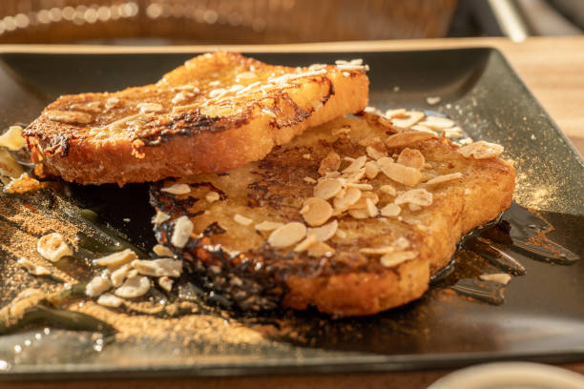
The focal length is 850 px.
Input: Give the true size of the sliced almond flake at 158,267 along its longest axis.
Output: 16 mm
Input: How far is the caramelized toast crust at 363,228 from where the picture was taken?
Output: 262 mm
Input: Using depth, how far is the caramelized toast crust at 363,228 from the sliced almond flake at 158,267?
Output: 65 mm
